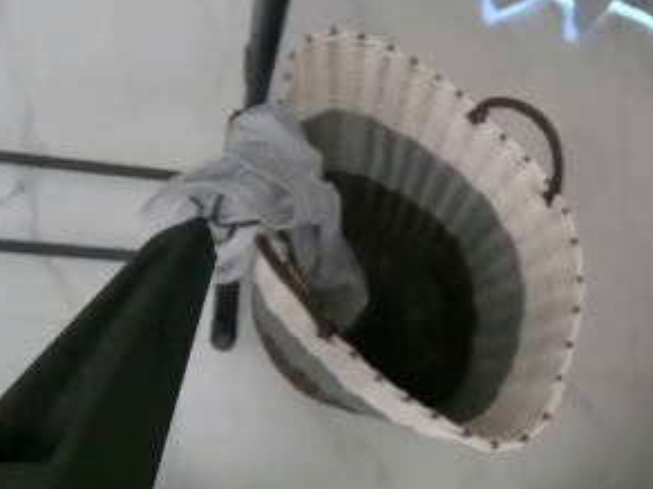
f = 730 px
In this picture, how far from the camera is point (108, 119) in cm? From the lens, point (108, 119) is about 127 cm away.
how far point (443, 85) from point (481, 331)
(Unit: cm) The actual distance between point (443, 85) and point (481, 331) is close to 38 cm.
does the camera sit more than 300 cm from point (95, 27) No
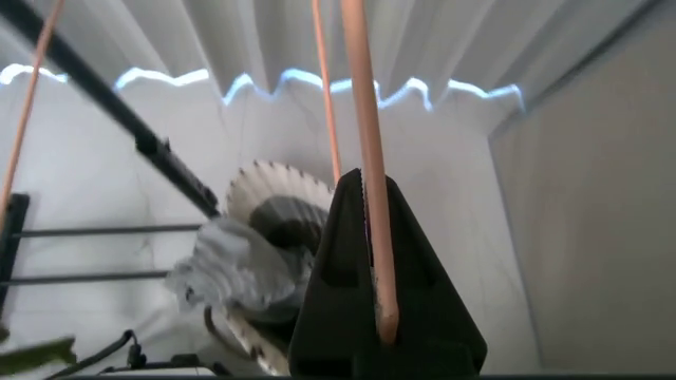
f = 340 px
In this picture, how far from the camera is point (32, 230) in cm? From the lens, point (32, 230) is about 107 cm away.
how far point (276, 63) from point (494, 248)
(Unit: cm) The actual distance between point (276, 63) and point (494, 248) is close to 96 cm.
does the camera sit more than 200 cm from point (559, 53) No
